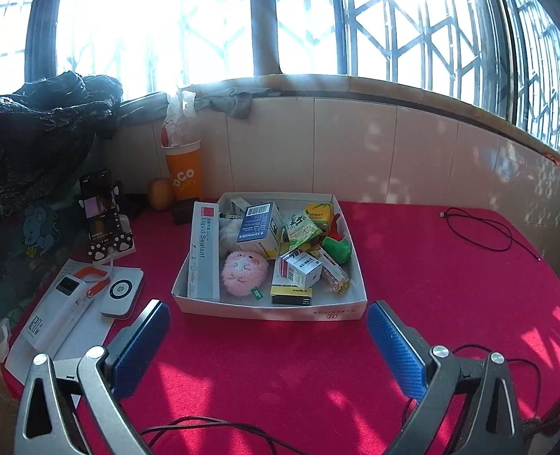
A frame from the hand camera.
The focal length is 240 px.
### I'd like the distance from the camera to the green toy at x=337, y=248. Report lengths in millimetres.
354 millimetres

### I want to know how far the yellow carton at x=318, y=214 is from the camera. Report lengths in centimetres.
40.1 centimetres

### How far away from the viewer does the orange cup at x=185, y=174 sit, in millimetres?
471 millimetres

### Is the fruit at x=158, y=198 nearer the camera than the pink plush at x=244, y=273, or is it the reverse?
The pink plush

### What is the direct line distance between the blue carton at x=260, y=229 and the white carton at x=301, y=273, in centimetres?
9.3 centimetres

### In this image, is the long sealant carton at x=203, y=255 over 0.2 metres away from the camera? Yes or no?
Yes

